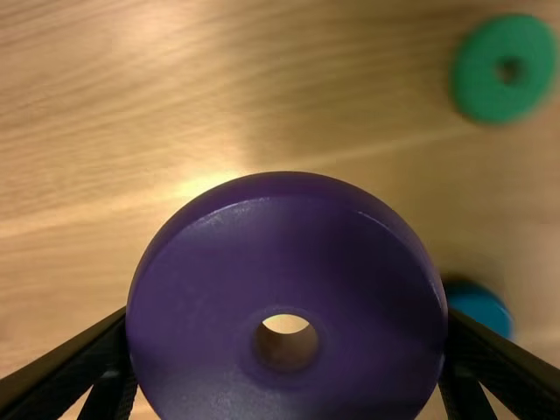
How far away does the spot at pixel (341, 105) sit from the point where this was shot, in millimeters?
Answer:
About 213 mm.
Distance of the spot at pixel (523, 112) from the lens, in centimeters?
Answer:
Approximately 19.6 cm.
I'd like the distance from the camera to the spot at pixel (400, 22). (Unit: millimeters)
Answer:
Close to 200 mm.
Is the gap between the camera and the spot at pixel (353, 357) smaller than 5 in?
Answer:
yes
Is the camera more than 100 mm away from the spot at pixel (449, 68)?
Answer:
yes
